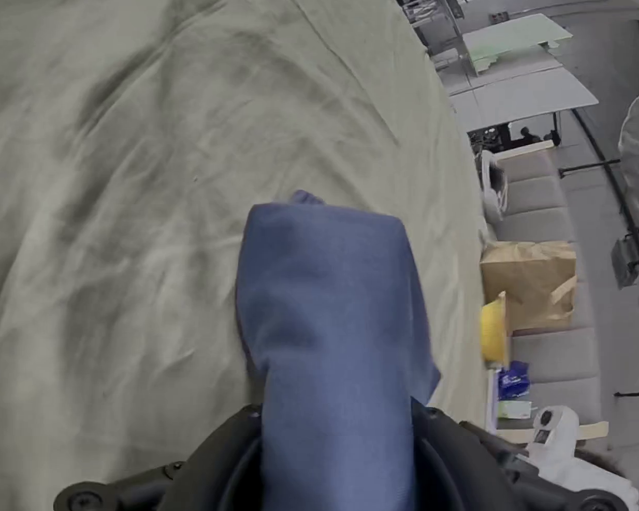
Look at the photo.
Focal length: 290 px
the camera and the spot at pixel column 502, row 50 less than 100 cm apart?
No
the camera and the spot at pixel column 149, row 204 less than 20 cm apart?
Yes
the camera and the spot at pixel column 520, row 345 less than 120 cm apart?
Yes
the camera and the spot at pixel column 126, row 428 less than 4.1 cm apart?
No
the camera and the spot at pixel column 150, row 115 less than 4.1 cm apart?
No
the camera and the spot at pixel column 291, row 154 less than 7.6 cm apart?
No
